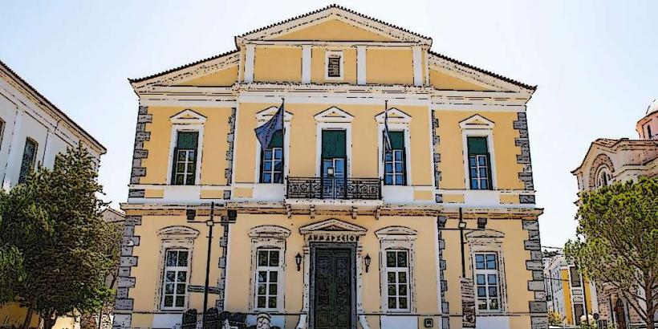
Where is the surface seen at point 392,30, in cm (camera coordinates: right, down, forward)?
(201, -420, 1794)

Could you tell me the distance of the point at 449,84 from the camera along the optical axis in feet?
59.2

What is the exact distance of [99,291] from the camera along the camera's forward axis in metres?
18.7

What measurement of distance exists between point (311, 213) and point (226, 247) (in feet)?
8.46

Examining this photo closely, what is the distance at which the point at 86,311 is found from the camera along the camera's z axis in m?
18.7

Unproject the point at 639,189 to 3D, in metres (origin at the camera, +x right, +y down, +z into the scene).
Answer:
(8.33, 0.68, 15.29)

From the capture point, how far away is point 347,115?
56.4 ft

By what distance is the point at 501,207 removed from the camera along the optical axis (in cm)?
1677

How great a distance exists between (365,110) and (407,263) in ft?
15.5

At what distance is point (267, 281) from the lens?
52.0 feet

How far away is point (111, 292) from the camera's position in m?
21.7

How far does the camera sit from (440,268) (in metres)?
16.0

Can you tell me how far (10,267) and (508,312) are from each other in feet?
43.9

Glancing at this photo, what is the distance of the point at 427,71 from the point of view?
58.2 ft

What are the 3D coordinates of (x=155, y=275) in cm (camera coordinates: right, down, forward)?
(-484, 310, 1591)

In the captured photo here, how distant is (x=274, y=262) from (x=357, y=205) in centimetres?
285

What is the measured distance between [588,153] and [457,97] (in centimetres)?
1807

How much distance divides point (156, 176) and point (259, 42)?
516cm
